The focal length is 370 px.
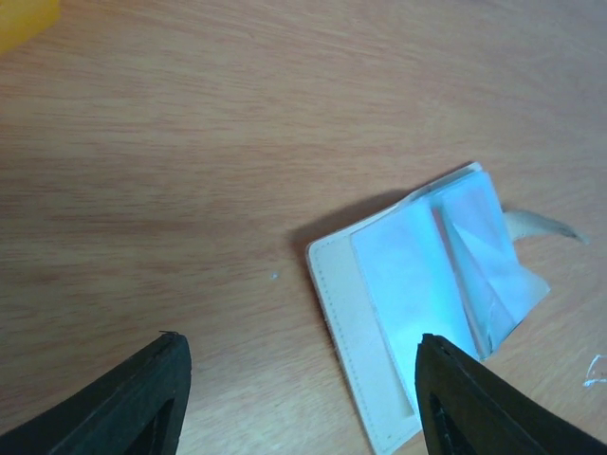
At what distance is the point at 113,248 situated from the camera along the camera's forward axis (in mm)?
122

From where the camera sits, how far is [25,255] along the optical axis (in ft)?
0.356

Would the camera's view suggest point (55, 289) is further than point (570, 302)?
No

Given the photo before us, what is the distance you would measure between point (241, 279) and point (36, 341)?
6.7 cm

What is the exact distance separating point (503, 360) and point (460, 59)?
0.204m

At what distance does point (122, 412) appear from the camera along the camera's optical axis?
0.063m

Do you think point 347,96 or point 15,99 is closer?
point 15,99

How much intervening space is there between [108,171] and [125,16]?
2.36 inches

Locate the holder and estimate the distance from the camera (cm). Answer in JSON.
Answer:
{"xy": [417, 295], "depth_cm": 17.9}

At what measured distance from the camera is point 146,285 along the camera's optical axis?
0.125m

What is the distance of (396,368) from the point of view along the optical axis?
0.169 metres

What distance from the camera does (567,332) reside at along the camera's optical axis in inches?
11.10

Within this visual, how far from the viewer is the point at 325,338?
0.161 m

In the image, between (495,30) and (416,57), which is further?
(495,30)

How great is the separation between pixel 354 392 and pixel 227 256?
0.082 meters

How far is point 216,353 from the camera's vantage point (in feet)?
0.441

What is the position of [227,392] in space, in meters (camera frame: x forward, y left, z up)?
(0.134, 0.027, -0.061)

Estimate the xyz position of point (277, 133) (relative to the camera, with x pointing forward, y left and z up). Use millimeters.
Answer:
(165, 10, 41)
